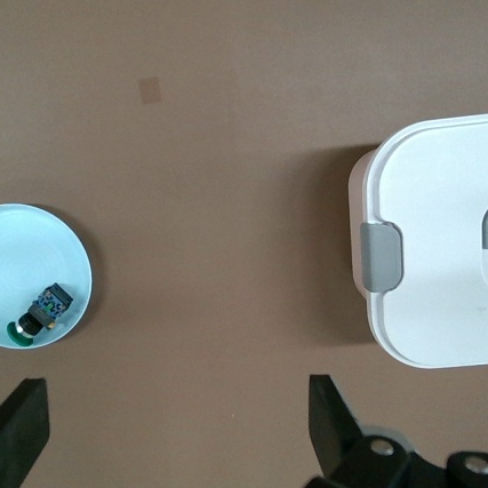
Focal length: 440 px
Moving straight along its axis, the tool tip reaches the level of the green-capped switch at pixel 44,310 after 36.8cm.
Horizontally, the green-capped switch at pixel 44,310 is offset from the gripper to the left.
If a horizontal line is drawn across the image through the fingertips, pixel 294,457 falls below it.
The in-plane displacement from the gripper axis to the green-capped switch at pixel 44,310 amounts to 19.2cm to the left and 8.2cm down.
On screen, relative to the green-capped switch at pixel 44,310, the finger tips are lower.
